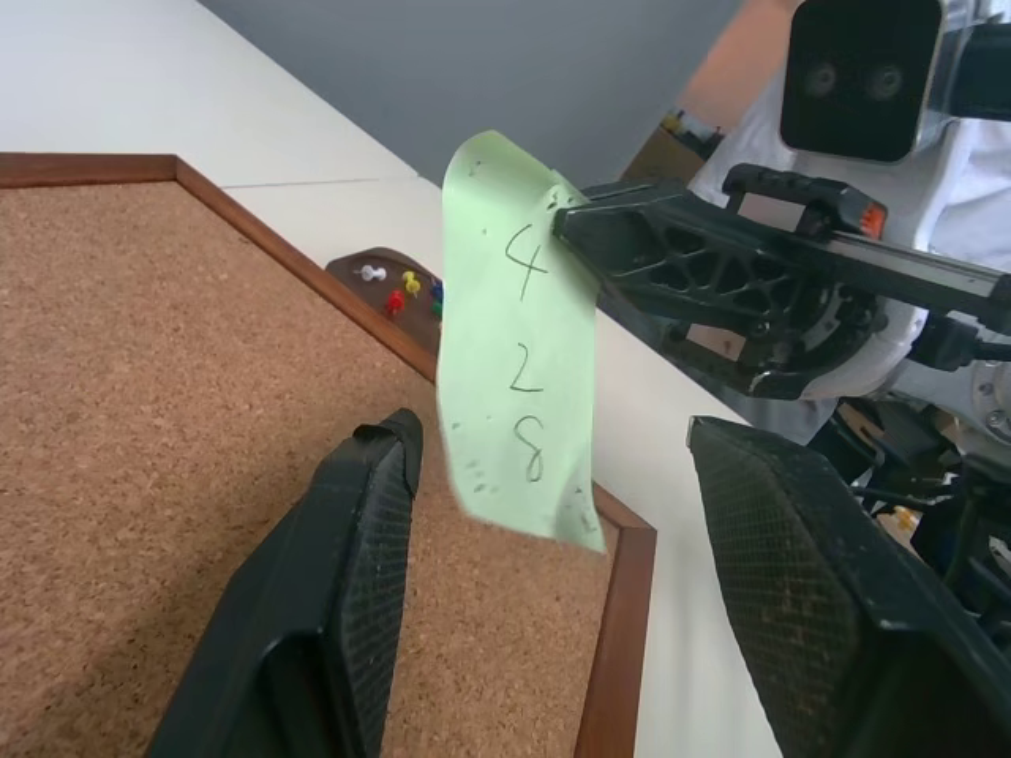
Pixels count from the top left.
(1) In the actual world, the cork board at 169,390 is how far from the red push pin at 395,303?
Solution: 14.1 centimeters
